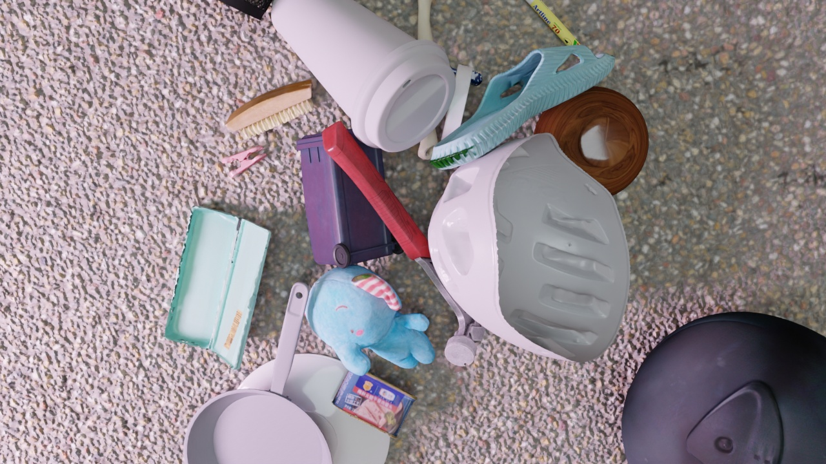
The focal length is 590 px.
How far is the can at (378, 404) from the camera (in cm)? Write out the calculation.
Edges: (341, 383), (405, 418)
Real size parallel to the image plane ≈ 9.5 cm
Size in pixels = √((405 - 341)² + (418 - 383)²) = 73 px
Distance = focal length · real size / size in pixels = 590 · 9.5 / 73 = 76.8 cm
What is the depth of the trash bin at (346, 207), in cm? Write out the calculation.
Edges: (319, 133), (346, 267)
Real size parallel to the image plane ≈ 16.8 cm
Size in pixels = √((346 - 319)² + (267 - 133)²) = 137 px
Distance = focal length · real size / size in pixels = 590 · 16.8 / 137 = 72.4 cm
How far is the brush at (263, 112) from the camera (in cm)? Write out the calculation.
Edges: (226, 127), (312, 89)
Real size parallel to the image plane ≈ 11.8 cm
Size in pixels = √((312 - 226)² + (127 - 89)²) = 94 px
Distance = focal length · real size / size in pixels = 590 · 11.8 / 94 = 74.1 cm
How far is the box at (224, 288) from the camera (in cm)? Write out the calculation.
Edges: (232, 215), (203, 348)
Real size parallel to the image plane ≈ 17.7 cm
Size in pixels = √((232 - 203)² + (348 - 215)²) = 136 px
Distance = focal length · real size / size in pixels = 590 · 17.7 / 136 = 76.8 cm
